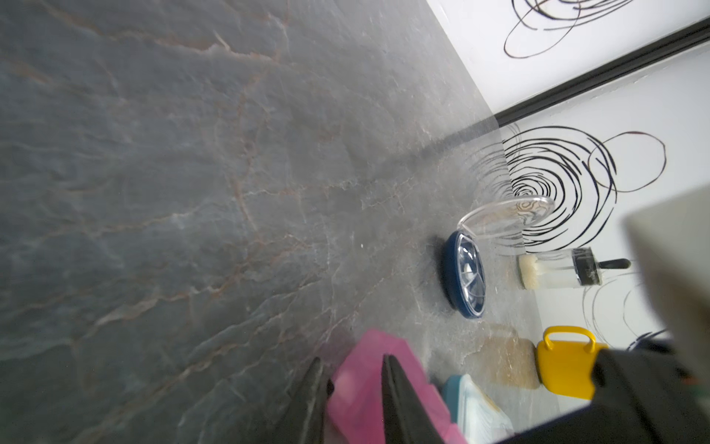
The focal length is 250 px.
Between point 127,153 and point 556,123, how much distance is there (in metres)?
0.830

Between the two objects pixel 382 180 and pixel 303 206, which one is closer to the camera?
pixel 303 206

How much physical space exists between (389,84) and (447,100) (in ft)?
0.542

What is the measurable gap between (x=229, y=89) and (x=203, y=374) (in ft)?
0.314

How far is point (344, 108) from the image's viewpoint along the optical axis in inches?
6.06

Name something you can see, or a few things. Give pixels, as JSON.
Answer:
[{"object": "dark round pillbox", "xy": [467, 277]}]

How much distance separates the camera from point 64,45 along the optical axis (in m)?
0.065

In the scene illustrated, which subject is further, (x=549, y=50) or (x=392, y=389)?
(x=549, y=50)

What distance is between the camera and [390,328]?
146mm

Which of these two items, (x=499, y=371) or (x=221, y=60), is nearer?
(x=221, y=60)

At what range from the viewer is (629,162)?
0.535 m

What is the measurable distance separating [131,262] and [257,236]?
0.037 meters

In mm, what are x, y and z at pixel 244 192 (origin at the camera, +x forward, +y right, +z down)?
(95, -41, -11)

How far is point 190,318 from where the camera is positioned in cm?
7.5

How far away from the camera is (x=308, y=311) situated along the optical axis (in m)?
0.106

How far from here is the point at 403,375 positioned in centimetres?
8.0

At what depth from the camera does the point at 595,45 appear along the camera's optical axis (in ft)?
1.661

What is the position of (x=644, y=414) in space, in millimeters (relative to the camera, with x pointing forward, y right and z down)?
(67, 80, 48)
